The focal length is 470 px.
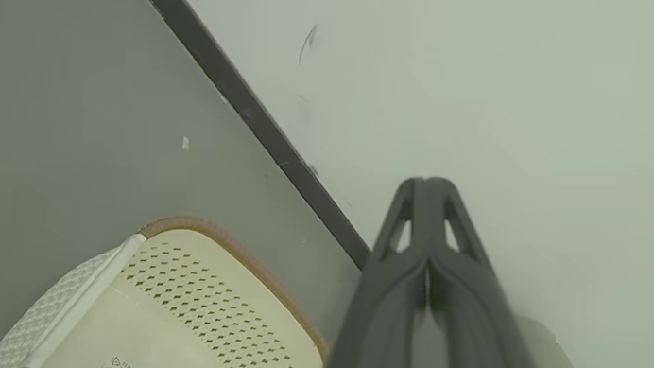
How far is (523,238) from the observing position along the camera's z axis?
2.291 feet

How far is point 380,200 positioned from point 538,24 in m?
0.38

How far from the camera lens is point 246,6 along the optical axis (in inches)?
23.77

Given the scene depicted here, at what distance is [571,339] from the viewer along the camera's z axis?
2.679ft

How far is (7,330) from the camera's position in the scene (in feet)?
1.49

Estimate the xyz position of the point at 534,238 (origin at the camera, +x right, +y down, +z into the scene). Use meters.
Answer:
(0.322, 0.090, 0.690)

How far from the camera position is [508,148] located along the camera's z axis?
60.0cm

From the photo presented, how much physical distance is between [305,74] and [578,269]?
1.718ft

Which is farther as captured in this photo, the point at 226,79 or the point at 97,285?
the point at 226,79

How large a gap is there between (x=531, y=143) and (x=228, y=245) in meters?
0.39

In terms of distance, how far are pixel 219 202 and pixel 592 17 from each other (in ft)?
1.71

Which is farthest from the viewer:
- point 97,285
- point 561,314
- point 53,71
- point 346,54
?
point 561,314

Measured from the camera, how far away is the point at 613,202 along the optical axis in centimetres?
59.1

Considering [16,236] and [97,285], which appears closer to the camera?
[97,285]

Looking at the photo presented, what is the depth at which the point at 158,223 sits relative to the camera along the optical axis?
0.43 m

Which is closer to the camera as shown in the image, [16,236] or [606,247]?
[16,236]

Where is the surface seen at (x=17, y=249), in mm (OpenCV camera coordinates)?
(-270, 56, 474)

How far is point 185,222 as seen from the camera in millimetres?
452

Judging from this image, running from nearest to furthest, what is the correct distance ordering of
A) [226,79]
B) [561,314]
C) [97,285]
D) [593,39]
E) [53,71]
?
[97,285] → [593,39] → [53,71] → [226,79] → [561,314]

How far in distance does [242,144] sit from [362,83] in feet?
0.68

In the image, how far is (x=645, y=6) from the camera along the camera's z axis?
41.5cm

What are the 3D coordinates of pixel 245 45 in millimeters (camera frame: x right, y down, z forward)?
(-110, -188, 646)

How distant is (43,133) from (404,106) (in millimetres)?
397
